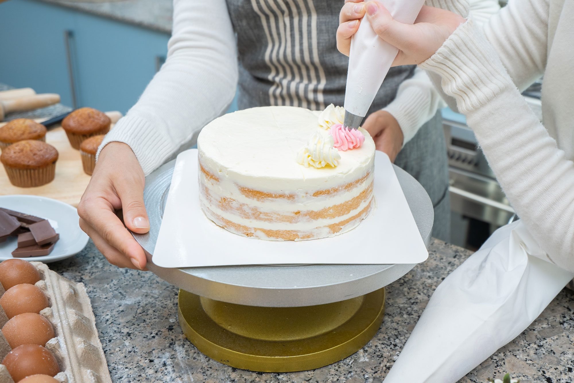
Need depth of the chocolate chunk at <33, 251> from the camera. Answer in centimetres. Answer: Maybe 81.6 cm.
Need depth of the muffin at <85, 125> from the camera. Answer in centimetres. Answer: Maybe 113.1 cm.
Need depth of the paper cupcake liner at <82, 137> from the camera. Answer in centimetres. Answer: Maybe 113.2 cm.
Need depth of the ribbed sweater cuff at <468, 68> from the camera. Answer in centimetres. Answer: Maybe 70.9 cm.
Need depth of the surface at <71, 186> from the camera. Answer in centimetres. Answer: Maybe 105.3 cm.
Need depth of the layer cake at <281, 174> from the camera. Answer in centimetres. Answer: Maybe 71.0 cm.
